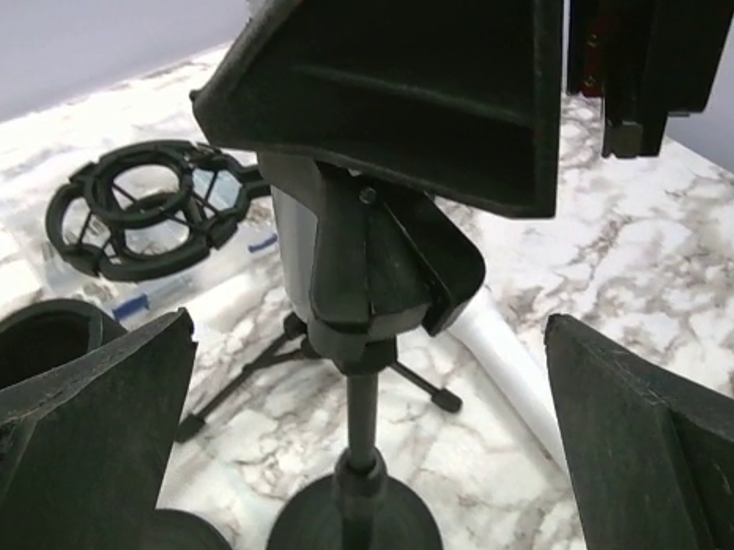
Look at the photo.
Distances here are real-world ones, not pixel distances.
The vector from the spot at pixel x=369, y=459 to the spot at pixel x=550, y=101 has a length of 20.4 centimetres.
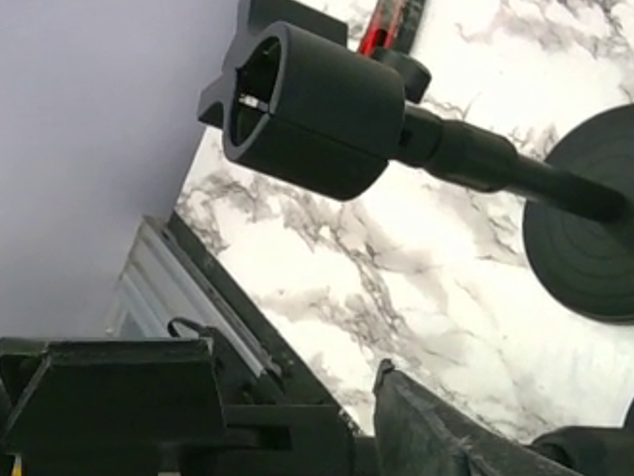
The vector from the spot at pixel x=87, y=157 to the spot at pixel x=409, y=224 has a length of 37.6 centimetres.
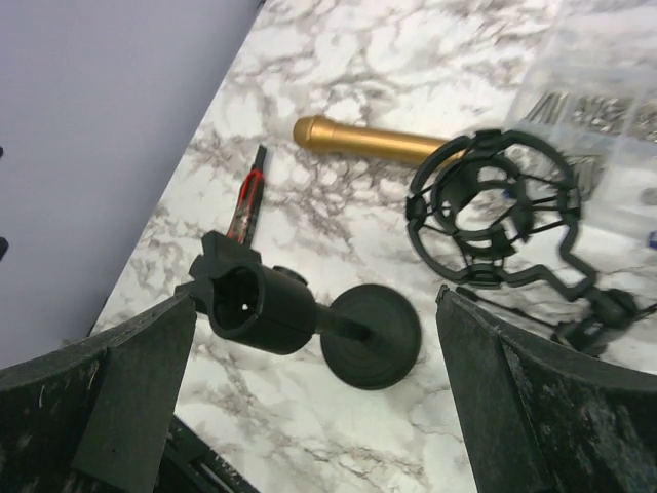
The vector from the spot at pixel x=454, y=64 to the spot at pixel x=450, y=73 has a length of 1.3 centimetres.
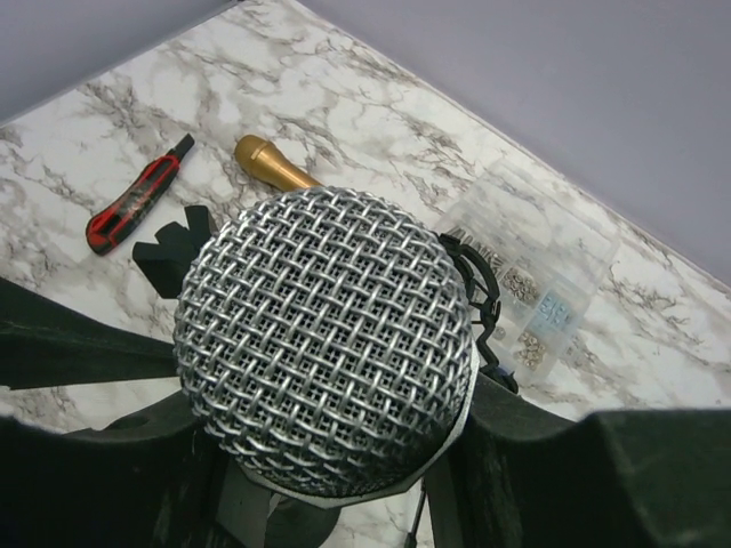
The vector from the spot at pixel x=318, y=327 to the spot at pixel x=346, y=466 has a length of 2.3 centimetres.
